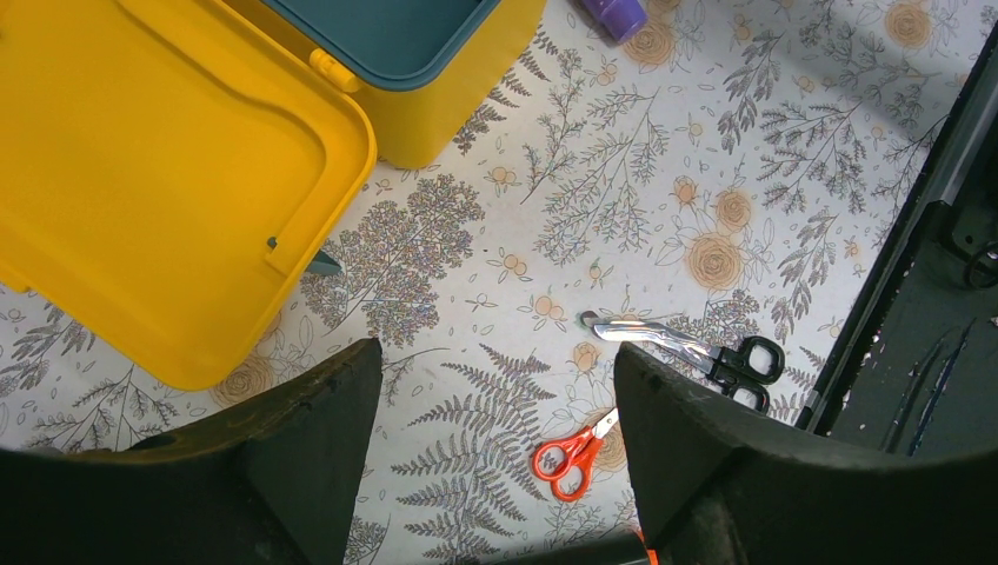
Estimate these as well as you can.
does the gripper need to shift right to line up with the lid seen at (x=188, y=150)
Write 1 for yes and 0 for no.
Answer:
0
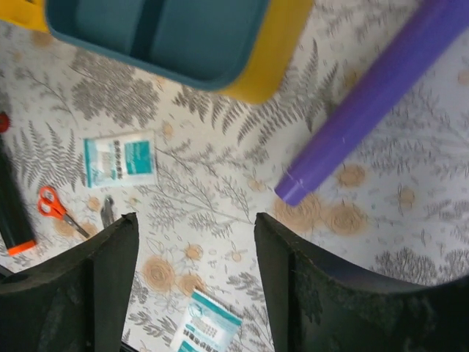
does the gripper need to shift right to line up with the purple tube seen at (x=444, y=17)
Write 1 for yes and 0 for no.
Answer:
1
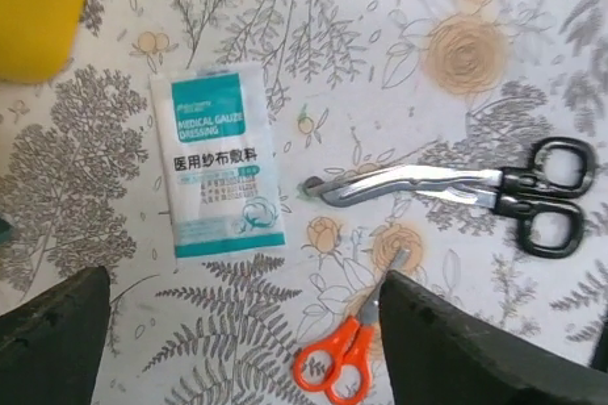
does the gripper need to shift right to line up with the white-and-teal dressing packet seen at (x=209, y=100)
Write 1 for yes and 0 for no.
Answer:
0
